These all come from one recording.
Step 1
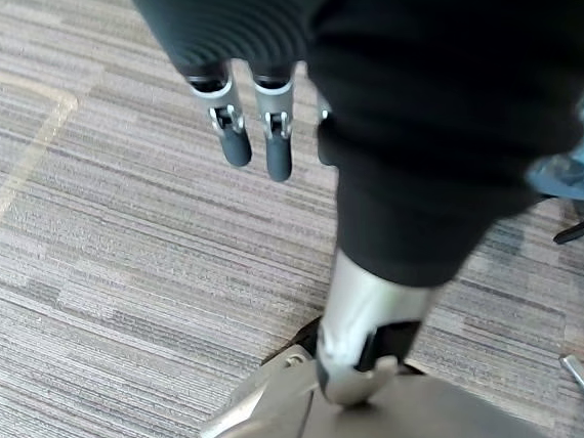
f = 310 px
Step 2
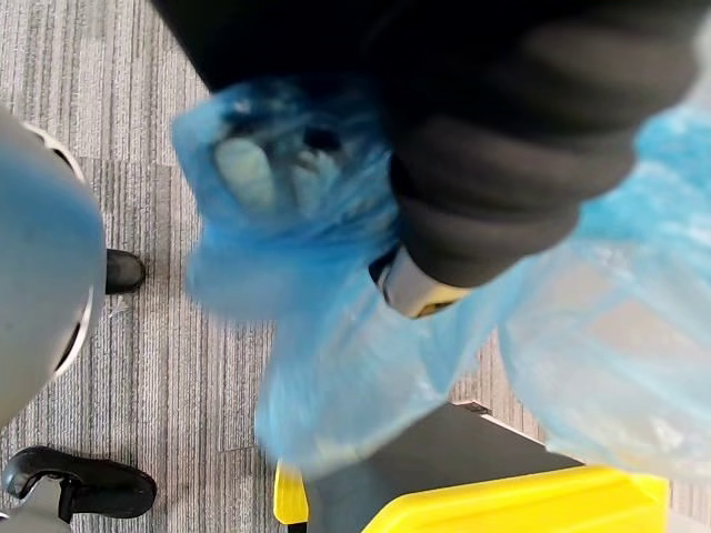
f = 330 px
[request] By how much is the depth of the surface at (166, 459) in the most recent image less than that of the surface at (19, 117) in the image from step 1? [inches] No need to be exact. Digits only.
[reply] 7
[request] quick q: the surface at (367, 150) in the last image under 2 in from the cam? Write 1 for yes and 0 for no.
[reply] 0
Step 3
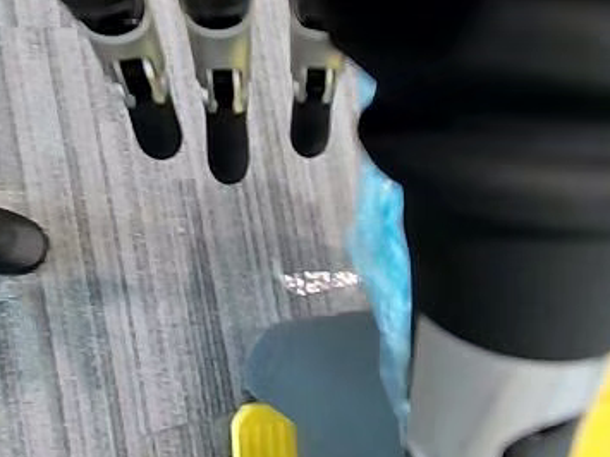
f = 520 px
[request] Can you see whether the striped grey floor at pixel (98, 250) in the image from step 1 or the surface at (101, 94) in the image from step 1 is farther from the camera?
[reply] surface at (101, 94) in the image from step 1
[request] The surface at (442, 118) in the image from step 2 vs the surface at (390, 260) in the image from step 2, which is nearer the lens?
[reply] surface at (442, 118) in the image from step 2
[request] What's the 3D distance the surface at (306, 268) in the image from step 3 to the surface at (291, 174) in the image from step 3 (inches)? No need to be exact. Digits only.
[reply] 5
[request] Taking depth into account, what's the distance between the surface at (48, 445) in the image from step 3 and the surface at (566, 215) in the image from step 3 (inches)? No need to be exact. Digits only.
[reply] 23
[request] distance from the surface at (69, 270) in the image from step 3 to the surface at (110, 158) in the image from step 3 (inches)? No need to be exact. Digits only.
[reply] 5
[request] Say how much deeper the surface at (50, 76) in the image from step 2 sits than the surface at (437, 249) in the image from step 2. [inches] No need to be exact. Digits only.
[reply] 16
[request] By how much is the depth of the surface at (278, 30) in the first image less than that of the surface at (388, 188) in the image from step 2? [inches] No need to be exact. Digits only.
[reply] 1
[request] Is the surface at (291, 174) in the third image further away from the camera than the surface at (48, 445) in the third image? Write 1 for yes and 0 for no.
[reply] 1
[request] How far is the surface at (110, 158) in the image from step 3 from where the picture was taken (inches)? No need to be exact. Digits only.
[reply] 23
